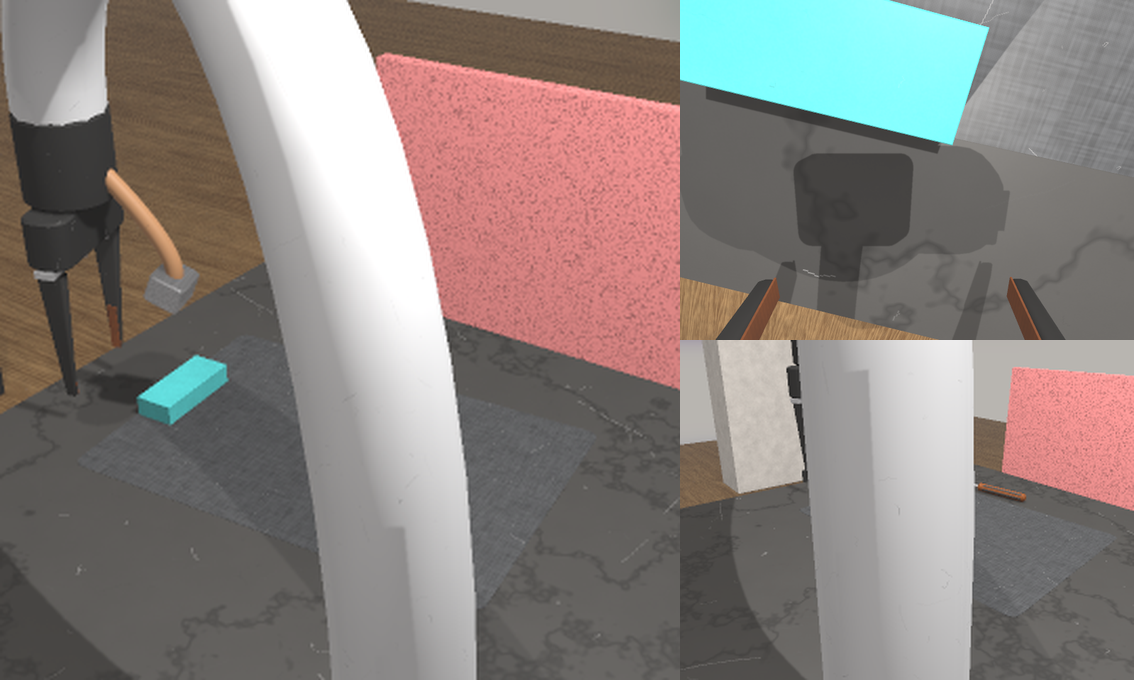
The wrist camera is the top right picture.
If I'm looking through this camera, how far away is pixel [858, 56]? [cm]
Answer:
8.0
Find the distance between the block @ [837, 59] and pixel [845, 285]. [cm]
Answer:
9.3
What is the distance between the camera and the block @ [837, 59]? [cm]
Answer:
8.0
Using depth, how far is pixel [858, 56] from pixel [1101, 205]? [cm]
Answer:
10.1
